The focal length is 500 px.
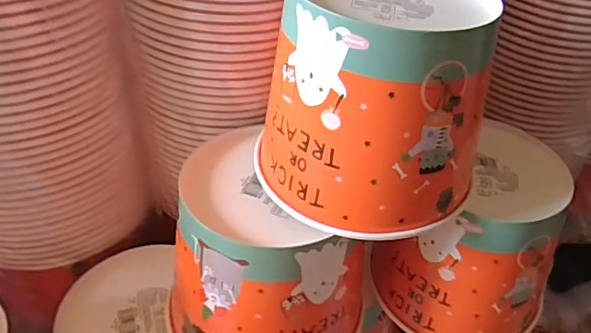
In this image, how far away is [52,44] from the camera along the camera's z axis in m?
0.360

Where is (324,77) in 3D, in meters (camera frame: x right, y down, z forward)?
(0.017, -0.049, 0.276)

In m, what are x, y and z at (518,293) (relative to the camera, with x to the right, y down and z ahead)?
(0.174, 0.099, 0.380)

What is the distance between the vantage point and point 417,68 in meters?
0.276

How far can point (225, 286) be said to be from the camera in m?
0.337

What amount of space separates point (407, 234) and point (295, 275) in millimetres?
77

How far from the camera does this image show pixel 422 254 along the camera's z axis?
38.4cm

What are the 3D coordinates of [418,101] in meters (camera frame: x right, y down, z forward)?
(0.068, -0.036, 0.267)

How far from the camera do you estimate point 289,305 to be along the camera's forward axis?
1.114ft

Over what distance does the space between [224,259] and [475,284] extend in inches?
7.37

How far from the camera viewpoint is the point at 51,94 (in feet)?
1.248

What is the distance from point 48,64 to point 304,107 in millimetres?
193

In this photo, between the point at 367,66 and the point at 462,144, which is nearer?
the point at 367,66

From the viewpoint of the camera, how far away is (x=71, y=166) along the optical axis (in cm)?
42.9

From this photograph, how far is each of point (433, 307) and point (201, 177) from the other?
0.208m

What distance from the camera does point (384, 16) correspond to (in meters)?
0.283

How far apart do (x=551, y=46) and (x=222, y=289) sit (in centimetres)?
35.7

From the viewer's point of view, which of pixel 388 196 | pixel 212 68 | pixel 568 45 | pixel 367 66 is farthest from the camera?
pixel 568 45

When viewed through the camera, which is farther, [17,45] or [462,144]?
[17,45]

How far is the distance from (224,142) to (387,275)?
17.5cm

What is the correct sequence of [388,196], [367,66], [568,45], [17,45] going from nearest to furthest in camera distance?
[367,66] < [388,196] < [17,45] < [568,45]

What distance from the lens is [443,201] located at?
32.1 cm

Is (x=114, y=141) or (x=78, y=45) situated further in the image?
(x=114, y=141)
